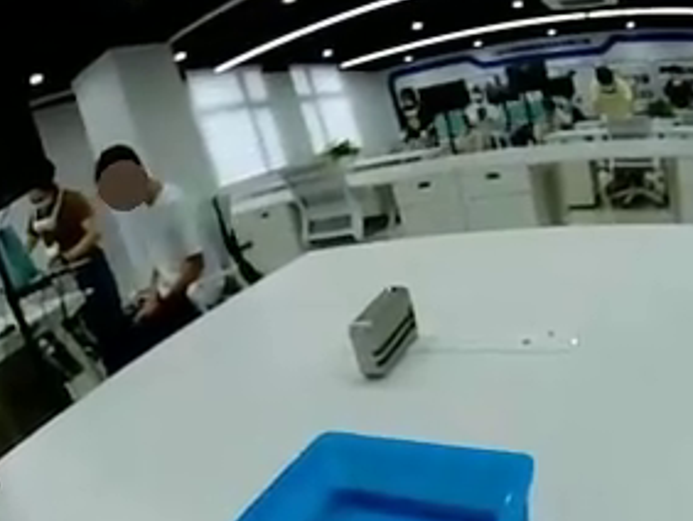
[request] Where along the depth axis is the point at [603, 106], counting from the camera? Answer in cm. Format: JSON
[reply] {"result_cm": 397.0}
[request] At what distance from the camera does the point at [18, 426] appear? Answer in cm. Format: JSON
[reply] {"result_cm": 208.3}
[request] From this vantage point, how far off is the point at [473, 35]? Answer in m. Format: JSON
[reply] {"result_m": 5.364}
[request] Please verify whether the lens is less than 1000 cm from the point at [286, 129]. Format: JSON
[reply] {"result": true}
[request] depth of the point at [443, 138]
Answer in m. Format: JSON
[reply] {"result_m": 5.138}
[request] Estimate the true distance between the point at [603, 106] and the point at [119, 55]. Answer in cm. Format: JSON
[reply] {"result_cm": 385.4}
